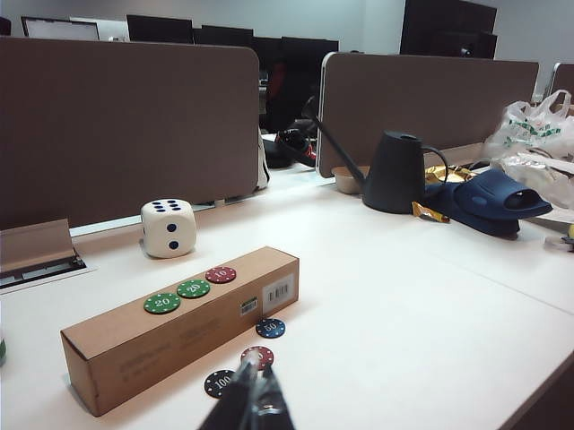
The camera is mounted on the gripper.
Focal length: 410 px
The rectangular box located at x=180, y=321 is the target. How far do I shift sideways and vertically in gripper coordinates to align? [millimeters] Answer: 116 millimetres left, then 233 millimetres down.
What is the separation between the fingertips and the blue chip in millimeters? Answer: 442 millimetres.
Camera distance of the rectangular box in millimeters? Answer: 439 millimetres.
